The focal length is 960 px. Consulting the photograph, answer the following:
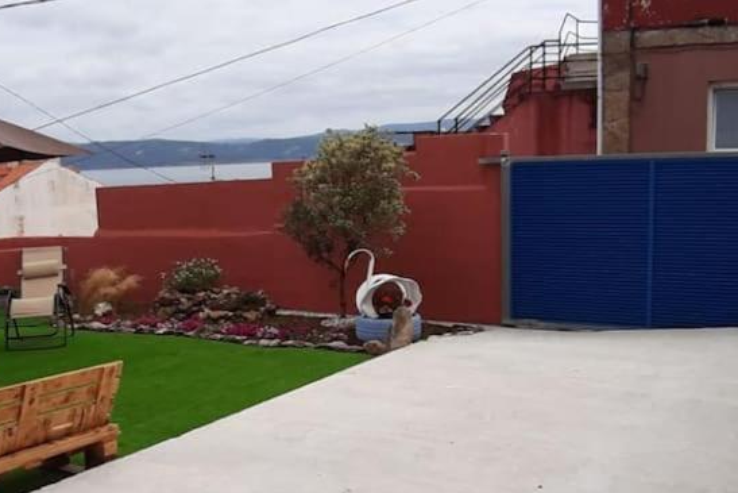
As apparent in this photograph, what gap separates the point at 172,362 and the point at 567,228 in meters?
4.49

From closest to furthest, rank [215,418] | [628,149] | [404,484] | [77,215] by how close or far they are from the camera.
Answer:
1. [404,484]
2. [215,418]
3. [628,149]
4. [77,215]

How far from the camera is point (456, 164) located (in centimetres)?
1248

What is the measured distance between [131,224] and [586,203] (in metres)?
6.81

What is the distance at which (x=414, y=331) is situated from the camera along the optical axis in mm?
9849

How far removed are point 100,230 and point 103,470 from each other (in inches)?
374

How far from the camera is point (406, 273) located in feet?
37.4

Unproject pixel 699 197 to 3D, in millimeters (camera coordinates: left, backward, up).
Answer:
(-3319, -9998, 471)

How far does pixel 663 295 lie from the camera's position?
401 inches

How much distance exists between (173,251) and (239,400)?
5.85 meters

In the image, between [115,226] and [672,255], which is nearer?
[672,255]

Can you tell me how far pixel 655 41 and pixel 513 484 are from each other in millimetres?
9830

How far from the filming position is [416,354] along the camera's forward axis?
899 centimetres

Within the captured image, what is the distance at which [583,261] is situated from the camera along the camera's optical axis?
10.5 m

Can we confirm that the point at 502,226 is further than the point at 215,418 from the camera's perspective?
Yes

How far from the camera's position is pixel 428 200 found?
37.0 feet

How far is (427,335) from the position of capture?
33.8ft

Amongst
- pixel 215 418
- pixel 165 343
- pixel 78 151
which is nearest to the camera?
pixel 215 418

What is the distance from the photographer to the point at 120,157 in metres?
30.7

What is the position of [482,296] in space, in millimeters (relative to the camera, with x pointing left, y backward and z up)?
(-1280, -11006, -577)

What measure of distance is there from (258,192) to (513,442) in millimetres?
7448

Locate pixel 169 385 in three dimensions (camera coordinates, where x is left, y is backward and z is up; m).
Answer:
(1.66, -7.81, -1.15)

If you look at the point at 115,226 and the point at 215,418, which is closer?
the point at 215,418
